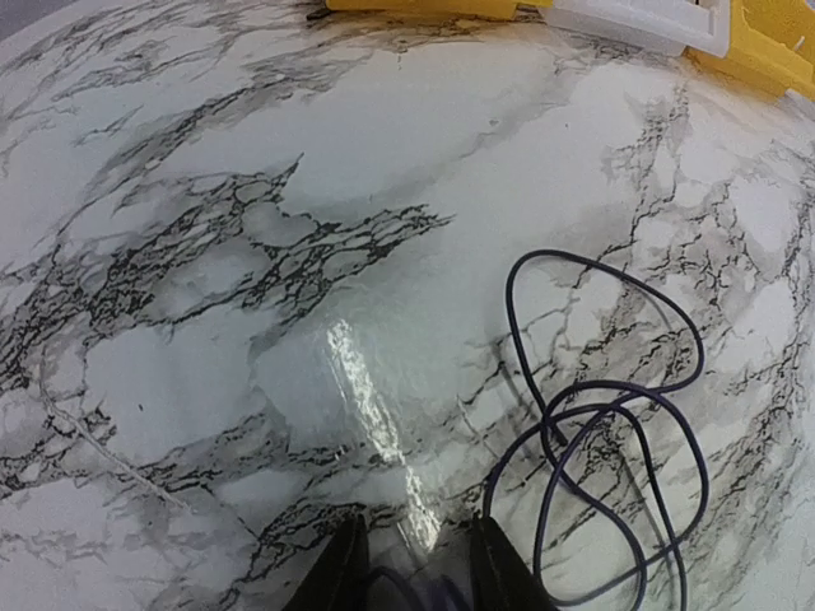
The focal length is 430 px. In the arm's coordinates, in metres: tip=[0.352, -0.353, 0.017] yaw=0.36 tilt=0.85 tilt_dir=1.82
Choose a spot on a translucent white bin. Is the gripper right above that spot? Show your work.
Translucent white bin: pixel (666, 26)
Going straight down, the gripper lands at: (416, 535)
Offset right in the picture ≈ 0.137 m
Offset up in the picture ≈ 0.223 m
Picture right, in the arm's axes = (cos(yaw), sin(yaw)) = (cos(0.36), sin(0.36)) = (0.936, 0.352)
Picture up, in the arm's axes = (-sin(yaw), cos(yaw)) = (-0.352, 0.936)
Move = offset right × picture right + offset up × picture up = 0.137 × (0.936, 0.352) + 0.223 × (-0.352, 0.936) = (0.050, 0.257) m
New position = tip + move = (0.352, -0.353) + (0.050, 0.257) = (0.402, -0.096) m
Length of the move = √(0.050² + 0.257²) = 0.262 m
Lined up (within 0.02 m)? 0.262 ≥ 0.02, so no
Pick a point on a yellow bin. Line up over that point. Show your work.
Yellow bin: pixel (751, 60)
Going straight down, the gripper lands at: (416, 535)
Offset right in the picture ≈ 0.213 m
Offset up in the picture ≈ 0.229 m
Picture right, in the arm's axes = (cos(yaw), sin(yaw)) = (cos(0.36), sin(0.36)) = (0.936, 0.352)
Picture up, in the arm's axes = (-sin(yaw), cos(yaw)) = (-0.352, 0.936)
Move = offset right × picture right + offset up × picture up = 0.213 × (0.936, 0.352) + 0.229 × (-0.352, 0.936) = (0.119, 0.289) m
New position = tip + move = (0.352, -0.353) + (0.119, 0.289) = (0.471, -0.064) m
Length of the move = √(0.119² + 0.289²) = 0.313 m
Already lined up (within 0.02 m)? 0.313 ≥ 0.02, so no
